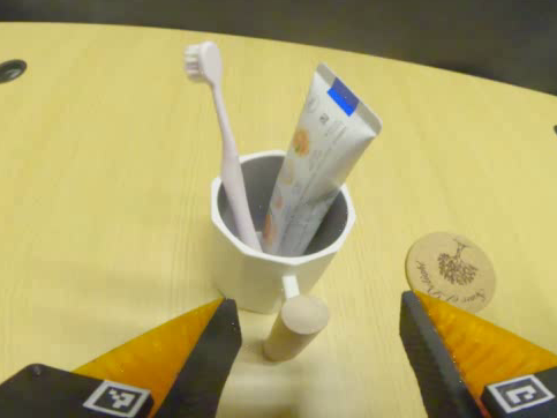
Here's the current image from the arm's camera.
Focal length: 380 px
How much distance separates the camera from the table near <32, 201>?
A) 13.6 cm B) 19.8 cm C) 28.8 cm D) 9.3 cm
C) 28.8 cm

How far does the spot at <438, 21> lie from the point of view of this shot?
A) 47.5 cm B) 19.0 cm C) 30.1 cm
A) 47.5 cm

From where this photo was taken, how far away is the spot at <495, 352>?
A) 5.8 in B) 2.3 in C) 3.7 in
C) 3.7 in

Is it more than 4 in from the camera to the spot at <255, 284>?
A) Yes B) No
A) Yes

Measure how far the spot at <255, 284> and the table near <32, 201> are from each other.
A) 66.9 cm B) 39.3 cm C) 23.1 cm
C) 23.1 cm

